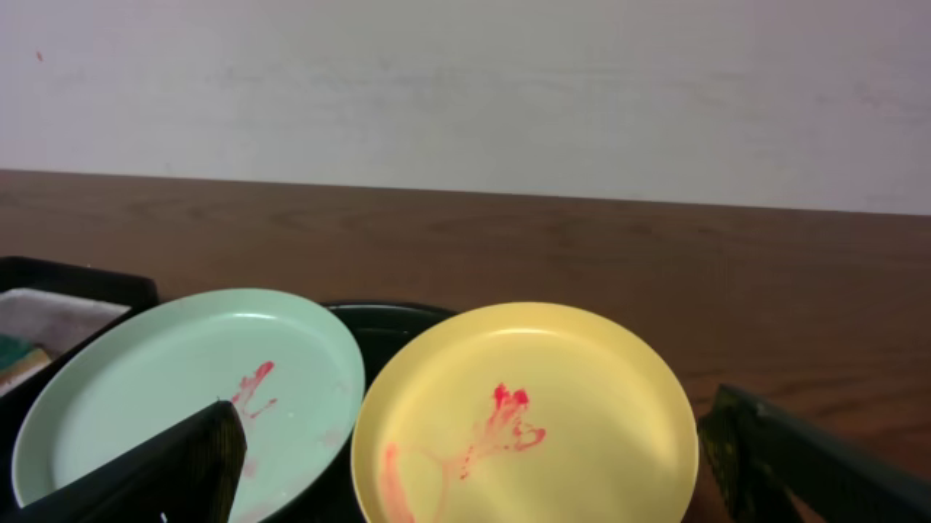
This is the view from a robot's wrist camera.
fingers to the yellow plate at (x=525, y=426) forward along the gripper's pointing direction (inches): 5.6
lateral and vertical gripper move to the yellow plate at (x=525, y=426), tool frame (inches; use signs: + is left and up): (-1.5, -5.3)
